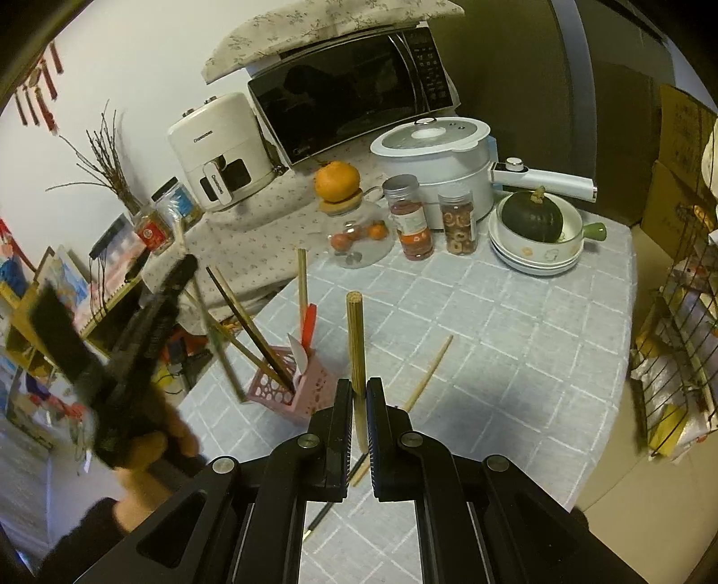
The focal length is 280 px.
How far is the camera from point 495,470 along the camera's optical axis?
0.06 m

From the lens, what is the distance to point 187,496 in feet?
0.16

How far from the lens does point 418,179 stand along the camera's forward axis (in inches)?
16.39

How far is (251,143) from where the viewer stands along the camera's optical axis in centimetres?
56.4

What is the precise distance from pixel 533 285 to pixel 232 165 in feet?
2.30

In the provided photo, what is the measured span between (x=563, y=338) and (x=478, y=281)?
0.16 metres

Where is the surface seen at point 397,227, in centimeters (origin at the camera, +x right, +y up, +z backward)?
(6.2, 14.8, -44.6)

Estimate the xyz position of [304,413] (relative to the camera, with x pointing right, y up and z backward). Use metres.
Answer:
(-0.063, -0.110, -0.293)

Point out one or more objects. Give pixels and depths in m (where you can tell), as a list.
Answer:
- thick wooden stick (356, 346): 0.119 m
- grey checked tablecloth (516, 342): 0.330 m
- pink utensil holder (291, 391)

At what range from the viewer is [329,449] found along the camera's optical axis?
0.07 metres

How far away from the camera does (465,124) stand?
1.377 feet

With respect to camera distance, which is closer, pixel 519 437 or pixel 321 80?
pixel 519 437

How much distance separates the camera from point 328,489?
0.211 feet

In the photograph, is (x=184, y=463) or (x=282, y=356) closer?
(x=184, y=463)

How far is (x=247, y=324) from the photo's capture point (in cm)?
31.6

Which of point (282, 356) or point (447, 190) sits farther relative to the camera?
point (447, 190)

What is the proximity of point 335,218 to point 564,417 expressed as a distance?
47.2 centimetres

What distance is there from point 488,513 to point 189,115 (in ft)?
2.63
